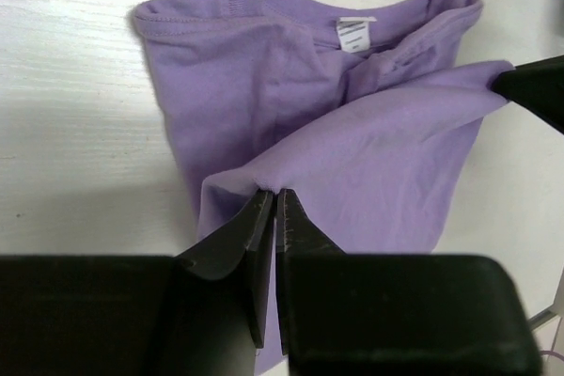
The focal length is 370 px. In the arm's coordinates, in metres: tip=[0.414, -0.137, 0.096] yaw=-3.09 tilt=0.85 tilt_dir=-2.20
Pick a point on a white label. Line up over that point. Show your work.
White label: pixel (356, 31)
Spot straight below the gripper: (202, 155)
Offset right in the picture ≈ 0.115 m
Offset up in the picture ≈ 0.071 m
Picture right, in the arm's axes = (cos(yaw), sin(yaw)) = (cos(-3.09), sin(-3.09)) = (-0.999, -0.052)
Picture up, in the arm's axes = (-sin(yaw), cos(yaw)) = (0.052, -0.999)
Move = offset right × picture right + offset up × picture up = 0.115 × (-0.999, -0.052) + 0.071 × (0.052, -0.999) = (-0.111, -0.077) m
New position = tip + move = (0.414, -0.137) + (-0.111, -0.077) = (0.303, -0.214) m
Length of the move = √((-0.111)² + (-0.077)²) = 0.135 m
Already lined up (within 0.02 m)? 0.135 ≥ 0.02, so no
